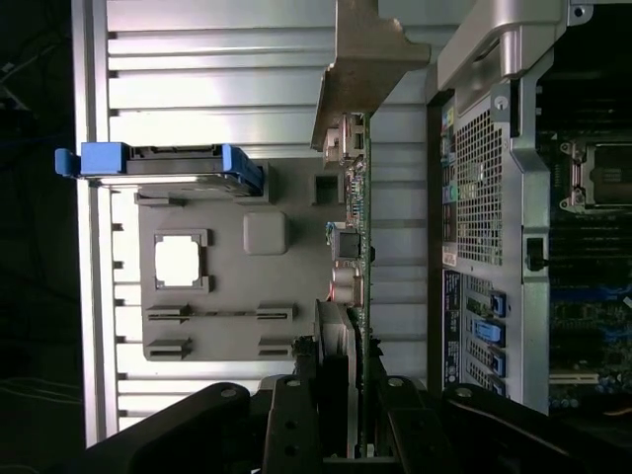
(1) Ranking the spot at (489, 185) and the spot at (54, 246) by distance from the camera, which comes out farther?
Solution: The spot at (54, 246)
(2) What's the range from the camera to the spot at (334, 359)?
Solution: Approximately 12.5 centimeters
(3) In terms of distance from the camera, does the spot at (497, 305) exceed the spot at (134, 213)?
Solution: No
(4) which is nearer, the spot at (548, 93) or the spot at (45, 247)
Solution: The spot at (548, 93)
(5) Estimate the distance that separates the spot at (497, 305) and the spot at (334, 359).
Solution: Approximately 18.2 centimeters
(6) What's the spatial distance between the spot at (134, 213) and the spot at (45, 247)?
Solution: Approximately 110.5 centimeters
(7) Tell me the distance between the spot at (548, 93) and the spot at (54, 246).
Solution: Approximately 141.0 centimeters
